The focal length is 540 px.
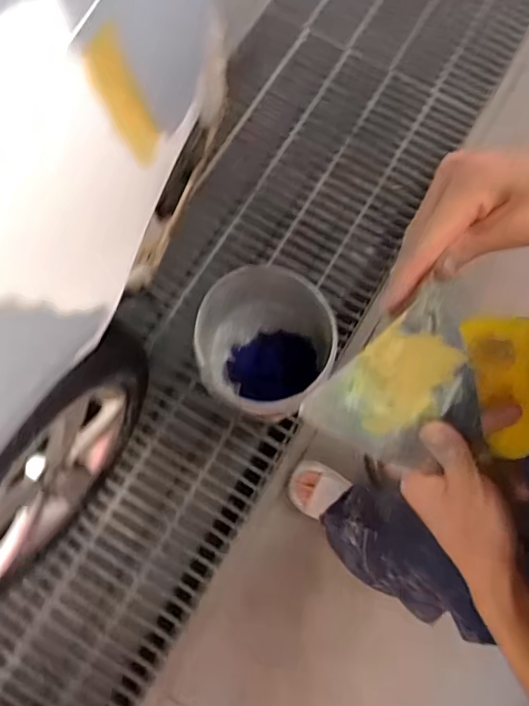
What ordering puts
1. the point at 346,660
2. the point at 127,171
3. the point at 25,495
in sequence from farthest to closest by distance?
the point at 346,660
the point at 25,495
the point at 127,171

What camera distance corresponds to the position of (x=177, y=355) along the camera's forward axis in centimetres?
141.7

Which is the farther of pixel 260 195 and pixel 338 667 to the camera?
pixel 260 195

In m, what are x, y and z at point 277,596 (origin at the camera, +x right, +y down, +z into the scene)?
(0.029, 0.563, 1.267)

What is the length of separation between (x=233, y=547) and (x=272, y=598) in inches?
5.65

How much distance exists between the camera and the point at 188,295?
149.0cm

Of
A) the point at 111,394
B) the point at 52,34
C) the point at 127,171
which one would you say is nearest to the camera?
the point at 52,34

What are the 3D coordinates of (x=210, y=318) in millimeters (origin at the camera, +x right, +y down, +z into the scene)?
(-113, -72, 1134)

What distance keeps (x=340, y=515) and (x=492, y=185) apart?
62.7 centimetres

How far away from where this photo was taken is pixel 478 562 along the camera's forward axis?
0.37m

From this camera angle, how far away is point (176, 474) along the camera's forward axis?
1.35 m

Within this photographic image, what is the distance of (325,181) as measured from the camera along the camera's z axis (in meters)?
1.50

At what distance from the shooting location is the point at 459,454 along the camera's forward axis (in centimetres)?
36.0

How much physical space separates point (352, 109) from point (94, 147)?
3.664 feet

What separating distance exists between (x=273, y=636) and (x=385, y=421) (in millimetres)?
1048

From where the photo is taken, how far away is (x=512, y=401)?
385mm

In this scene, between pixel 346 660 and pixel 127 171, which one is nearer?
pixel 127 171

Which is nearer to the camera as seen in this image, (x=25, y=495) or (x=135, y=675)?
(x=25, y=495)

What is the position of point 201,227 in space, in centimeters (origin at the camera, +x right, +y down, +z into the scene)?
(-17.4, -34.7, 149.0)

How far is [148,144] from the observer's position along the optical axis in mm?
733

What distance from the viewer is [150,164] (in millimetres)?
761

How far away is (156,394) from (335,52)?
110.3cm

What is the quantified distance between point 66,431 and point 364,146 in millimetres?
1120
